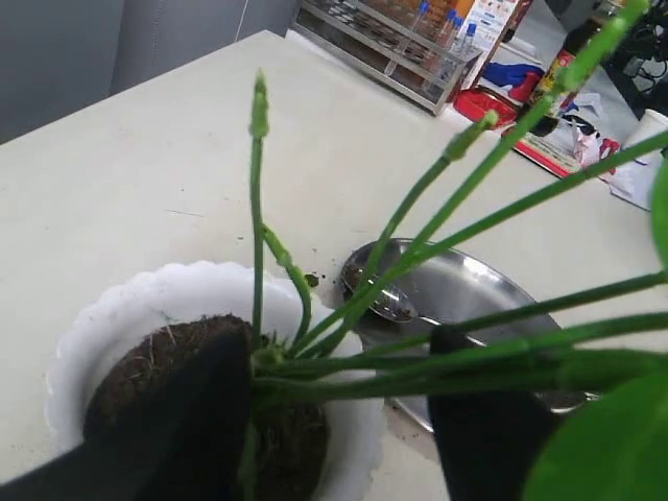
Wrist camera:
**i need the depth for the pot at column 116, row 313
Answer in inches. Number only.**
8

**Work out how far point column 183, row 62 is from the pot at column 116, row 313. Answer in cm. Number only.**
123

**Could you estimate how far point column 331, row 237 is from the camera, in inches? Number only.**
17

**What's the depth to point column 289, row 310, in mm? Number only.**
253

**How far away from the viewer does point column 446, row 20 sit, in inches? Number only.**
30

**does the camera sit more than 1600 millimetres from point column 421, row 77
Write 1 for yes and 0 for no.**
0

